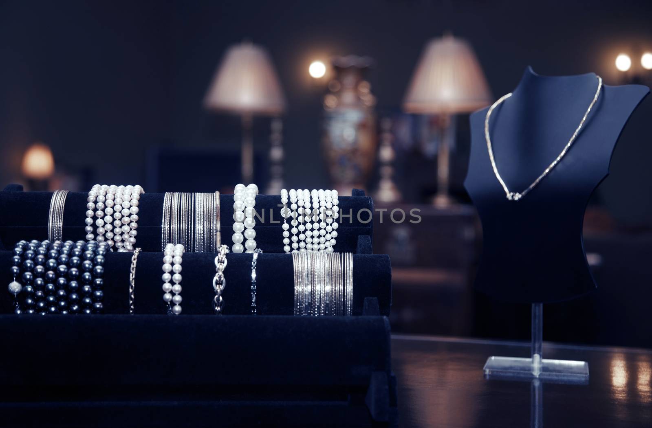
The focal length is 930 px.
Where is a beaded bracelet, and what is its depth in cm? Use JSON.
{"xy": [58, 277], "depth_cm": 82.3}
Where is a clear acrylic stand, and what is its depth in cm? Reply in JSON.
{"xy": [537, 361], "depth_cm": 96.9}
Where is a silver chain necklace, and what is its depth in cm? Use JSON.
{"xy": [551, 165], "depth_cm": 100.3}
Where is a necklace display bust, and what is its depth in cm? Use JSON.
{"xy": [558, 200], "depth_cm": 99.2}
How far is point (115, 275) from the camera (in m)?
0.82
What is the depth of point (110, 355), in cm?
77.6
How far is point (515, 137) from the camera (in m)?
1.05
